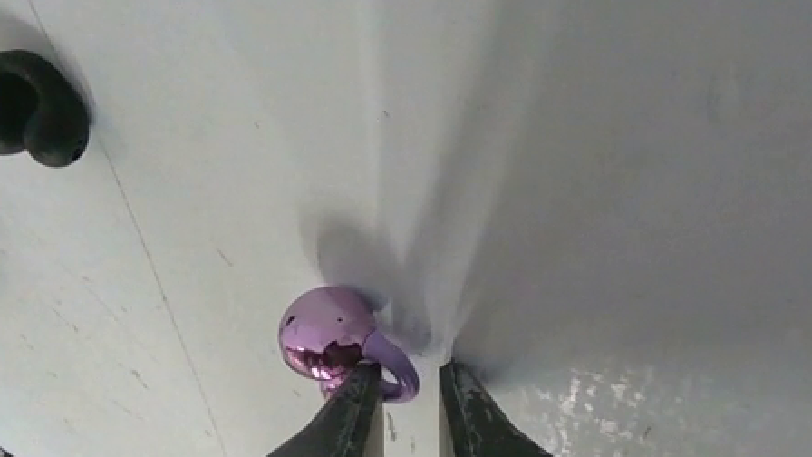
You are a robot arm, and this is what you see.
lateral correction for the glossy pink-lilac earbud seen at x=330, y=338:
Left.
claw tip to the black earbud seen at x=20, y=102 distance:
3.8 in.
